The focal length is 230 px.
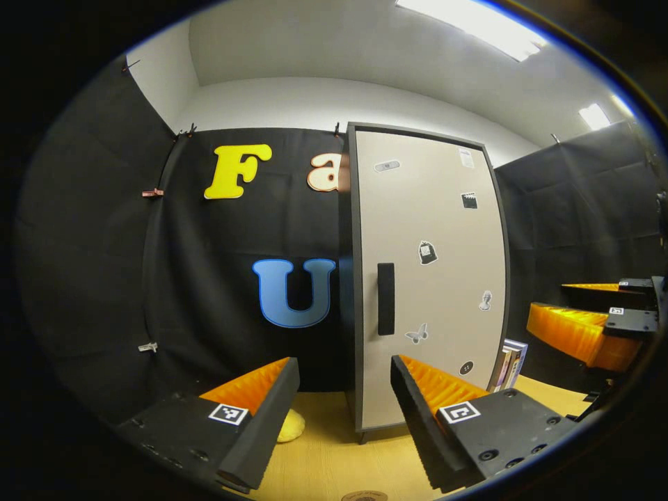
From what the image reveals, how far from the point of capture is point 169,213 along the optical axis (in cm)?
75.4

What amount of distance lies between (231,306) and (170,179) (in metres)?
0.71

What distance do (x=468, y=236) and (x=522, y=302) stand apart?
111.2cm

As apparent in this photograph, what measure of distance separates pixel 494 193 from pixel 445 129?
3.827 feet

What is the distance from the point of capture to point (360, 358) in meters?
0.39

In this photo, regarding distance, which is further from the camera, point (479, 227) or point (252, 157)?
point (252, 157)

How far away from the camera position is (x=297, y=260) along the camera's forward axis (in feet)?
2.86

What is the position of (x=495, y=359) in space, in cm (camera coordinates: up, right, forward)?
(-30.9, 40.1, 38.1)

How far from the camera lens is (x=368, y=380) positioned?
0.38 m

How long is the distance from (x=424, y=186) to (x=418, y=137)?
0.17m

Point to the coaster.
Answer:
(364, 495)

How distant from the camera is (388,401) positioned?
1.228ft

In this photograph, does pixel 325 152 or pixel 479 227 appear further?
pixel 325 152

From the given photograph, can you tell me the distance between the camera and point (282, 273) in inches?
33.46

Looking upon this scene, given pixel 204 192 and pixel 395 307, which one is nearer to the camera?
pixel 395 307

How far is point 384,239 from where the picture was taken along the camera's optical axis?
1.362 feet

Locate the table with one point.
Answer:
[330,460]

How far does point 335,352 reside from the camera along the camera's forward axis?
830mm

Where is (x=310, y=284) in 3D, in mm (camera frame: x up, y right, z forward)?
(-151, -92, 862)
